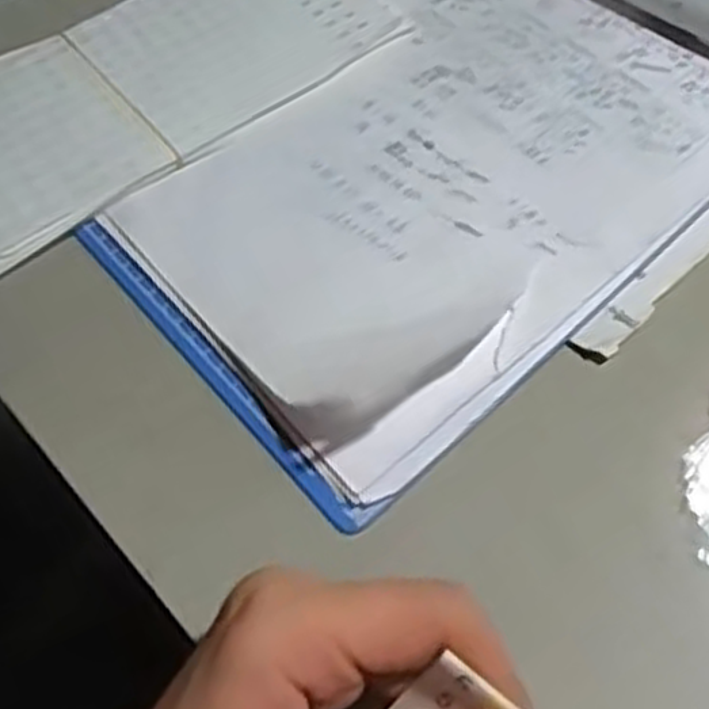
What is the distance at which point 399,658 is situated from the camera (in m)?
0.270

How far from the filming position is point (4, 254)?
1.431ft

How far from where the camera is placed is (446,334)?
15.29 inches

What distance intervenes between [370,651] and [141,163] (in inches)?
10.37

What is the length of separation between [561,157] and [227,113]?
6.35 inches

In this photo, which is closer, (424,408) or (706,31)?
(424,408)

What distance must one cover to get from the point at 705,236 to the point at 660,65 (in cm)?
10.1

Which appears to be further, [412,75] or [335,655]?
[412,75]

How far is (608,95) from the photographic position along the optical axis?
1.456 feet

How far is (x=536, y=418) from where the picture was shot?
373mm

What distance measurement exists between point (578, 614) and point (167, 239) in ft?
0.745

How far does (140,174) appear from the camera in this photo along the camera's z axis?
44.9cm

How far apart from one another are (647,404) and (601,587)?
70mm

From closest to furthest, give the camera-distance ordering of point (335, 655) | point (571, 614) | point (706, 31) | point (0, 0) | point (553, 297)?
1. point (335, 655)
2. point (571, 614)
3. point (553, 297)
4. point (706, 31)
5. point (0, 0)

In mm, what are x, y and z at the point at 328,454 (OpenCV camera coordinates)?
(-8, 34, 370)

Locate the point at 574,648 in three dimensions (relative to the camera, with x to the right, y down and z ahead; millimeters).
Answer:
(74, 95, 339)

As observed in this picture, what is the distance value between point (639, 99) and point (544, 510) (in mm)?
203

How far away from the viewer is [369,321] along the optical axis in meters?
0.394

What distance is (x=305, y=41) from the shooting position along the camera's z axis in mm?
480

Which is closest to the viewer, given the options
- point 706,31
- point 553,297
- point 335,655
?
point 335,655

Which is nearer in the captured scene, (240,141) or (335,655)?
(335,655)

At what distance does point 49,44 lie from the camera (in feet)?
1.674

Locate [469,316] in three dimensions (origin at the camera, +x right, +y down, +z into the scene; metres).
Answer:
(0.046, -0.016, 0.390)
